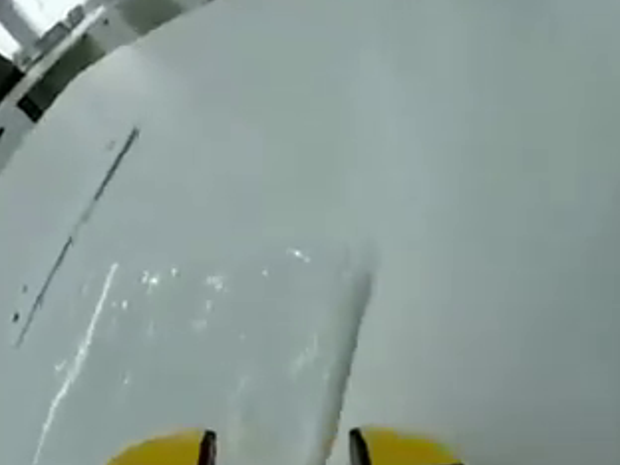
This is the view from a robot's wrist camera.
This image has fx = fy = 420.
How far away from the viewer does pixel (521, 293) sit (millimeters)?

Approx. 144 millimeters

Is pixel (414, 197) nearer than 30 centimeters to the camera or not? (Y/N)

Y

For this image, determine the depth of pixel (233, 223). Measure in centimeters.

Approx. 24.8 centimeters

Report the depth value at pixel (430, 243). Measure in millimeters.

Approx. 176 millimeters

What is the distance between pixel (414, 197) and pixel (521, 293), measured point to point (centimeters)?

Approx. 6.9 centimeters

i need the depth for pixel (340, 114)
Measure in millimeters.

Approx. 248 millimeters

